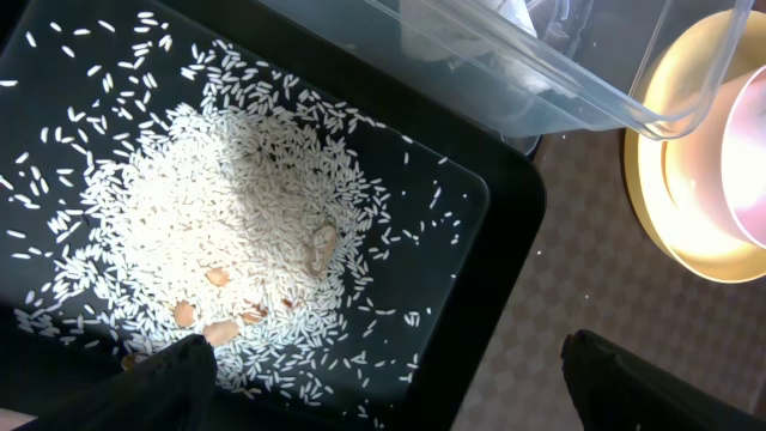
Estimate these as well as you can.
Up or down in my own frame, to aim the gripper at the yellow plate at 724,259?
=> Down.
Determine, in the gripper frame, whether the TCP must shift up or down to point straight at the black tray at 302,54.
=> Up.
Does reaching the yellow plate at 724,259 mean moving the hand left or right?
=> Right.
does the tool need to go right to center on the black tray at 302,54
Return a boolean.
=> False
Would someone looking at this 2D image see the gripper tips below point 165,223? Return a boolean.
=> True.
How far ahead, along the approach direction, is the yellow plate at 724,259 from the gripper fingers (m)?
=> Roughly 0.17 m.
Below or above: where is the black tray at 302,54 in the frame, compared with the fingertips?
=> Above.
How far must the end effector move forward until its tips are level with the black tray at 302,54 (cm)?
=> Roughly 13 cm.
